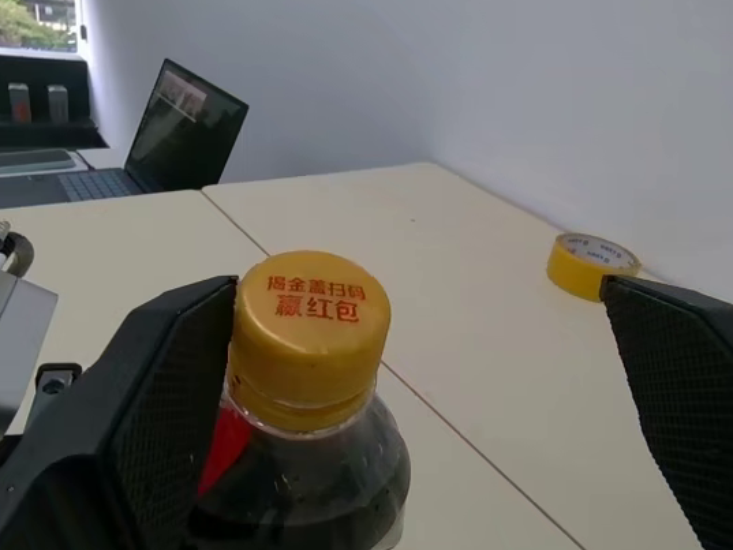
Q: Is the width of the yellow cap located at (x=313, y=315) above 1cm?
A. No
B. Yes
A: B. Yes
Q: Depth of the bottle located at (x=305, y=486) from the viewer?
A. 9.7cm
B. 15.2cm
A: A. 9.7cm
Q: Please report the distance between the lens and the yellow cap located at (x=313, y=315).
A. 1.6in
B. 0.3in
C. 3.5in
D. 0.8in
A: C. 3.5in
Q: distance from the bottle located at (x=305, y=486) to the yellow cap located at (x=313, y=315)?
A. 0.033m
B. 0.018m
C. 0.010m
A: A. 0.033m
